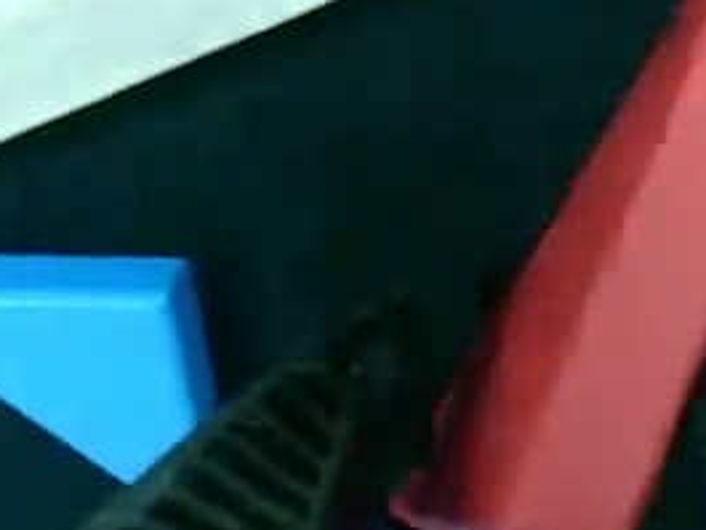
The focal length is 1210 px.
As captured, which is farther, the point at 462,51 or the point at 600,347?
the point at 462,51

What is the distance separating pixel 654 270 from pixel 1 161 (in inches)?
2.82

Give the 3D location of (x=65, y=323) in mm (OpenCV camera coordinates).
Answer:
(-29, 6, 132)

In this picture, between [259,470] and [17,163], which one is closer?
[259,470]

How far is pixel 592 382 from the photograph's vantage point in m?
0.096

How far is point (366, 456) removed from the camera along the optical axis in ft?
0.367

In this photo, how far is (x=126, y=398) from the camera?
0.136 meters

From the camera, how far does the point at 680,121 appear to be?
0.312 feet

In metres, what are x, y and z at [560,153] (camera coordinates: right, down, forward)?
(0.021, -0.011, 0.120)

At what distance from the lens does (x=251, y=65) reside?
121mm

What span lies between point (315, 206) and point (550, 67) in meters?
0.030

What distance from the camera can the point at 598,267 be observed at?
0.320 feet

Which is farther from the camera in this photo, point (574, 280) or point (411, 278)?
point (411, 278)

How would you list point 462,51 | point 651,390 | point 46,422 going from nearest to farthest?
point 651,390 → point 462,51 → point 46,422

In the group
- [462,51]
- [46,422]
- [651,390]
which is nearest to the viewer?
[651,390]

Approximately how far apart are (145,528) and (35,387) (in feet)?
0.143

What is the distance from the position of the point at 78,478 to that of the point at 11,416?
0.011 metres

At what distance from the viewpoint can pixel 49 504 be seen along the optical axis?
0.524 ft

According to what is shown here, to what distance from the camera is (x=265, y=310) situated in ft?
0.452

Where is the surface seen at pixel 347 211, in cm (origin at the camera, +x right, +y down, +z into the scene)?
(-0.1, -0.6, 12.9)

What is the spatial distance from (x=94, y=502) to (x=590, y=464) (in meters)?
0.081

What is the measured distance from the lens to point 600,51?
0.372ft
